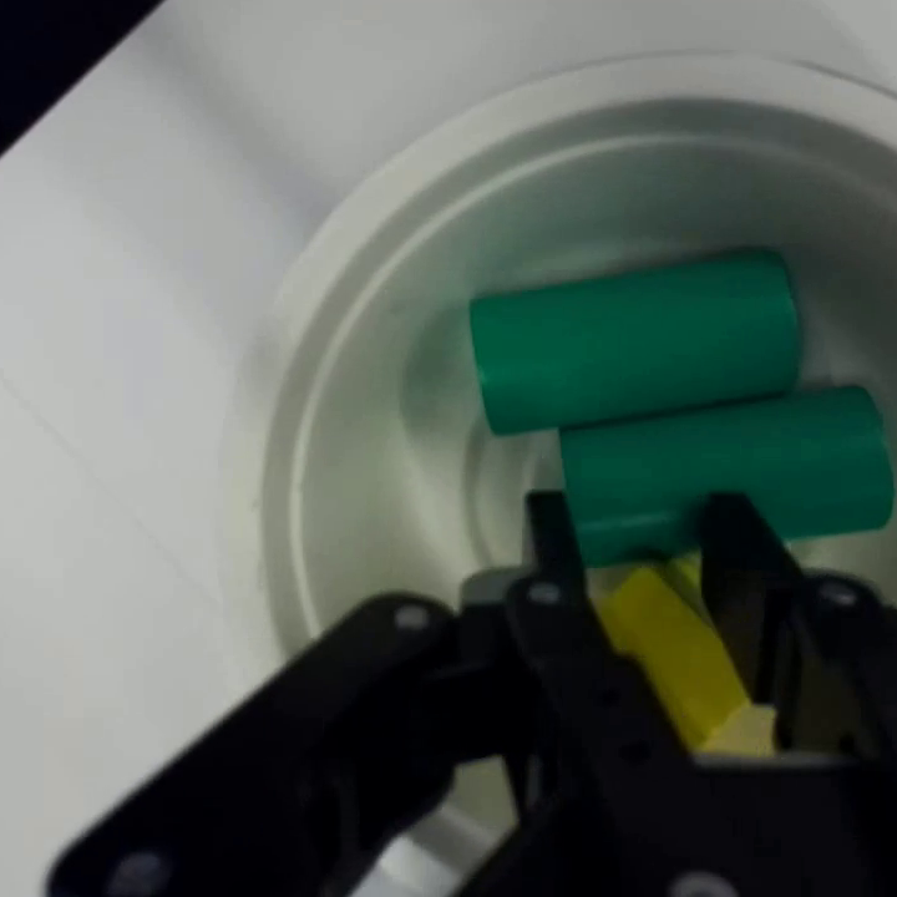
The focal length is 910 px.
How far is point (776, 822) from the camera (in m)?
0.09
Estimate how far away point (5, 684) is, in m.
0.22
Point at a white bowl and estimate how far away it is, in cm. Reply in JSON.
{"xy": [675, 157], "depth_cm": 16.8}
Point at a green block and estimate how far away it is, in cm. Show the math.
Pixel: (669, 338)
Edge pixels: (475, 368), (796, 316)
Span in the image = √((796 - 475)² + (368 - 316)²) = 325 px
Actual span ≈ 6.4 cm
Distance from the camera = focal length · actual span / span in the image = 910 · 6.4 / 325 = 17.9 cm
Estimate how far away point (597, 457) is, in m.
0.18
